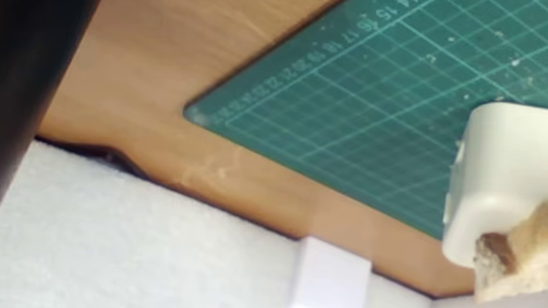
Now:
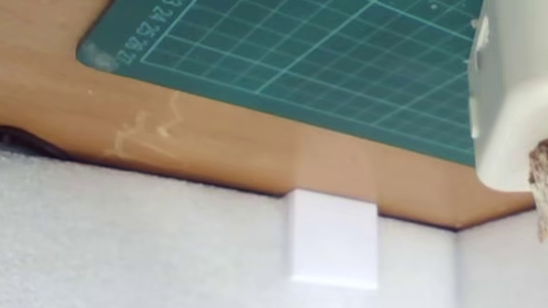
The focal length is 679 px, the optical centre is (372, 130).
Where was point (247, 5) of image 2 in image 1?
[307, 103]
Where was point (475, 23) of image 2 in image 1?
[458, 143]
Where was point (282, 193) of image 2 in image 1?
[298, 237]
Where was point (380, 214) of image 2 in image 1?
[373, 270]
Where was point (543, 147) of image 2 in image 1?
[483, 238]
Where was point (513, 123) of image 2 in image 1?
[465, 218]
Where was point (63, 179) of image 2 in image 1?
[140, 194]
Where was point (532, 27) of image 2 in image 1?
[485, 158]
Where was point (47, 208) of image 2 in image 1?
[125, 213]
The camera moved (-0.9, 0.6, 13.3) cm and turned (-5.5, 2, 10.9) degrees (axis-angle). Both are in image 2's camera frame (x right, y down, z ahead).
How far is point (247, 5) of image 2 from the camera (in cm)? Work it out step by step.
Match in image 1: (307, 103)
Lens distortion: small
With the camera's turn undone = (307, 103) rotated by (5.5, -2, -10.9) degrees = (272, 53)
Parallax in y = 53 - 5 = 48 px
Pixels from centre = 53 - 130 = -77 px
Depth = (focal length · move down - pixels from centre · move ahead) / parallax = (679 · 0.6 - (-77) · 13.3) / 48 = (407.4 - (-1024.1)) / 48 = 1431.5 / 48 = 29.8 cm
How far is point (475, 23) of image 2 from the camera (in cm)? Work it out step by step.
Match in image 1: (458, 143)
Lens distortion: small
With the camera's turn undone = (458, 143) rotated by (5.5, -2, -10.9) degrees = (429, 64)
Parallax in x = 429 - 475 = -46 px
Pixels from centre = 429 - 372 = 57 px
Depth = (focal length · move right - pixels from centre · move ahead) / parallax = (679 · (-0.9) - 57 · 13.3) / (-46) = (-611.1 - 758.1) / (-46) = -1369.2 / (-46) = 29.8 cm
